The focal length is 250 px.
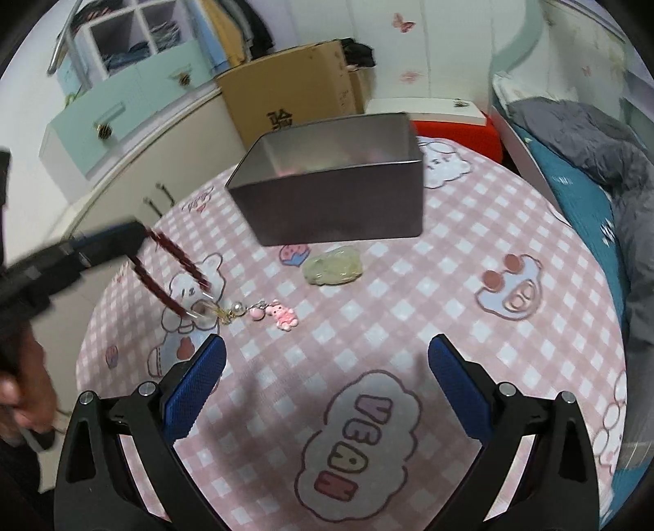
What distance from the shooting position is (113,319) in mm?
213

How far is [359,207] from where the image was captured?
0.561 feet

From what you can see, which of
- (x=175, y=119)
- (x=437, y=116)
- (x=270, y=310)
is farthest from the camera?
(x=437, y=116)

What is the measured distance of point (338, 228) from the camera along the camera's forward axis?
0.191m

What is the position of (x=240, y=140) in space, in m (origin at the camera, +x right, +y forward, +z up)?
(-0.374, 0.953, 0.545)

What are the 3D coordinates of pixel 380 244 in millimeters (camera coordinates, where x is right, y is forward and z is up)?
(41, 191, 16)

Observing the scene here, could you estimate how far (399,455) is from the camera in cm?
10.3

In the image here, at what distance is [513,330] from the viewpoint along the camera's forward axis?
0.125m

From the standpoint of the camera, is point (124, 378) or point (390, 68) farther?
point (390, 68)

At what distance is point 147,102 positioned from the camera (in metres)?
0.565

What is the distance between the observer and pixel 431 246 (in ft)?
0.584

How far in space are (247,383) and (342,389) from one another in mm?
63

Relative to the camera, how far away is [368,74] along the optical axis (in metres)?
1.132

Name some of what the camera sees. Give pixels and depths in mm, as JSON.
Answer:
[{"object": "round worktop", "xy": [409, 327], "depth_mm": 147}, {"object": "pale green jade-like pendant", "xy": [333, 268], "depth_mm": 179}]

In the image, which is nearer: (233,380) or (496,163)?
(233,380)

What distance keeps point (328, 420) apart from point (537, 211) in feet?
0.799

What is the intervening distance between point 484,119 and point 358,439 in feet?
4.472

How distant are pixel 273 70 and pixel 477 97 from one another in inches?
45.69
